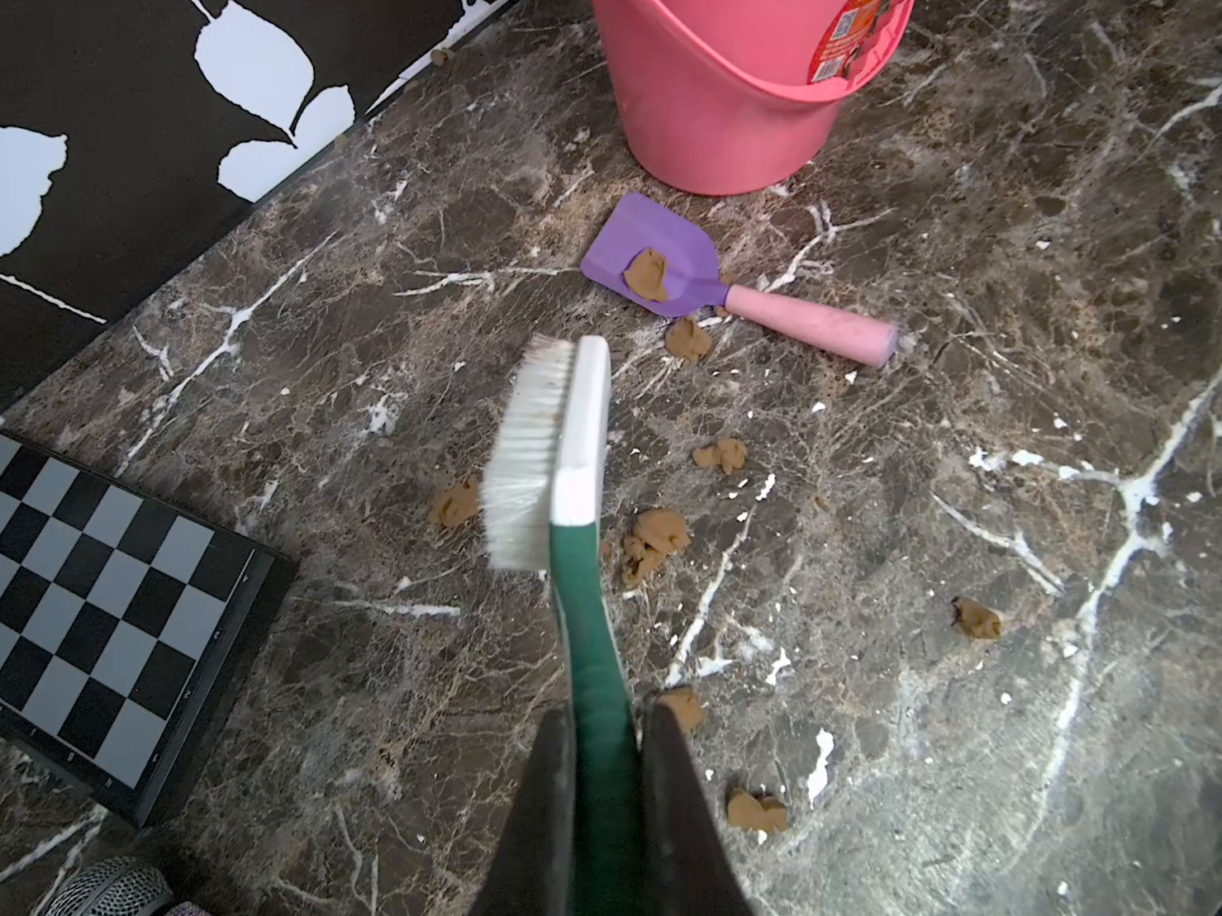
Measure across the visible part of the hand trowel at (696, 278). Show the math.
Real span ~ 18.1 cm
Opposite edges: (601, 229), (850, 358)
Span in pixels = sqrt((850 - 601)**2 + (358 - 229)**2) = 280 px
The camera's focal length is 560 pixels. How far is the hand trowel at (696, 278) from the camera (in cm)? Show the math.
Distance = focal length * real span / span in pixels = 560 * 18.1 / 280 = 36.2 cm
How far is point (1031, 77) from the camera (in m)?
0.40
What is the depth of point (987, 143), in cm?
38.7
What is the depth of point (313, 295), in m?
0.44
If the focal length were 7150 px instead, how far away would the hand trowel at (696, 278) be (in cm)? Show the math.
Distance = focal length * real span / span in pixels = 7150 * 18.1 / 280 = 462.2 cm
